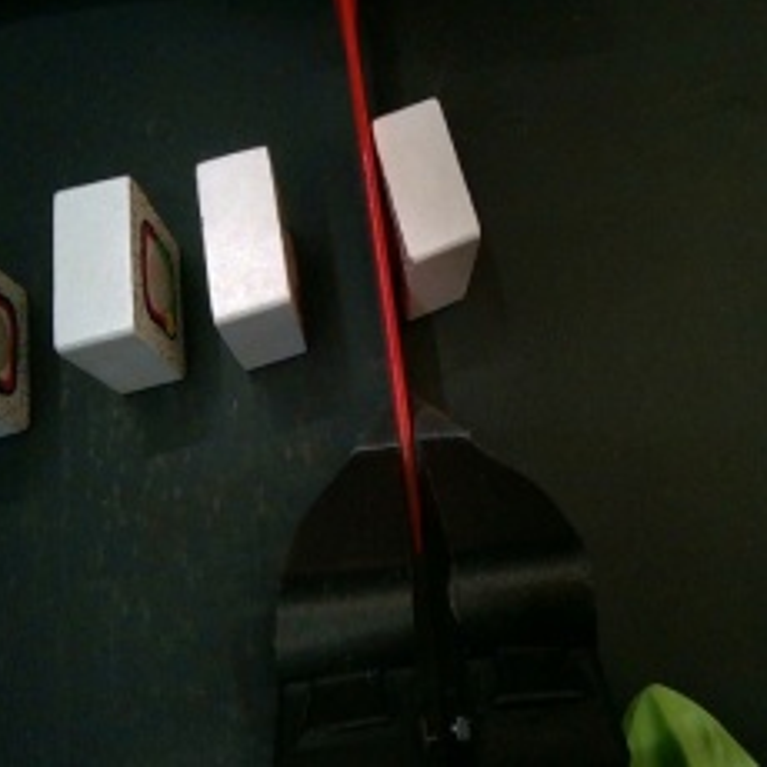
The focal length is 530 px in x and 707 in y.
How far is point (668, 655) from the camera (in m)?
0.153
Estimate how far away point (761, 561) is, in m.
0.159
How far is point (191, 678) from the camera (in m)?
0.151
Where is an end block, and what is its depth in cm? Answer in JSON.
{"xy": [425, 205], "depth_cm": 14.2}
